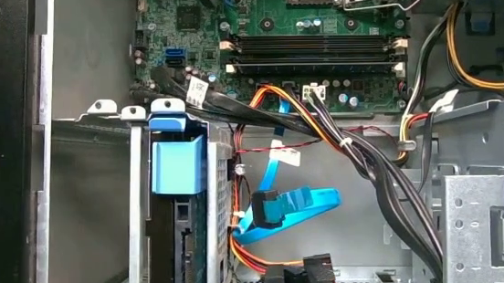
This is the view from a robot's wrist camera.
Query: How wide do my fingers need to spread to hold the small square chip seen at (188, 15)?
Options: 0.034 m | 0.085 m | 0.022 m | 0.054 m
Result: 0.022 m
